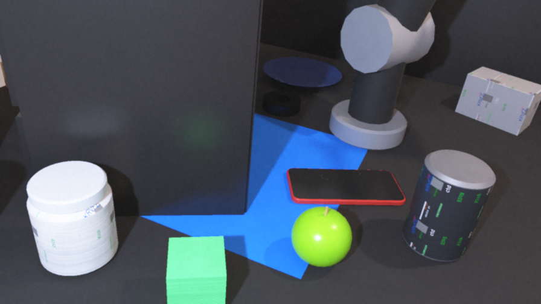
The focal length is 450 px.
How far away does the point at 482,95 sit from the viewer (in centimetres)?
82.5

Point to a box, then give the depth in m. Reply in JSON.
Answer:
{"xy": [499, 99], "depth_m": 0.806}

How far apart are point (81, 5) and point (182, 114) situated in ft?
0.451

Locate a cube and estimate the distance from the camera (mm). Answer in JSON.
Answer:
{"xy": [196, 271], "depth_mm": 397}

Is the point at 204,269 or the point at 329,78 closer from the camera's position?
the point at 204,269

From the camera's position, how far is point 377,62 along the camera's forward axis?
64.1 centimetres

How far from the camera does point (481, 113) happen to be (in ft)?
2.744

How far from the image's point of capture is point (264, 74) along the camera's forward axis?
0.950m

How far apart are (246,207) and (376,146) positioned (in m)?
0.264

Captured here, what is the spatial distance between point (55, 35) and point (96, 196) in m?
0.153

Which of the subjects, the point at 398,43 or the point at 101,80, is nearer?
the point at 101,80

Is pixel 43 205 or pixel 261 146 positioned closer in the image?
pixel 43 205

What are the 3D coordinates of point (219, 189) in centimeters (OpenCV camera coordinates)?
(-6.0, 4.4, 52.4)

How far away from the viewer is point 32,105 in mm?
442

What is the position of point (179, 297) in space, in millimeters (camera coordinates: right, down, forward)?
(-82, 131, 401)

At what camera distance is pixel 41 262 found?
44.5 cm

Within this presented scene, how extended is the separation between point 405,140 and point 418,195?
0.271 m

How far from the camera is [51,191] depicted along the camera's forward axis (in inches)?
16.04

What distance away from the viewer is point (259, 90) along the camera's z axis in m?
0.878

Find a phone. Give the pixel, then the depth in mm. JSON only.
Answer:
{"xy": [343, 187], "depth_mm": 604}

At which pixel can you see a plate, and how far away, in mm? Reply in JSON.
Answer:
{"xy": [302, 72], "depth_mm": 968}
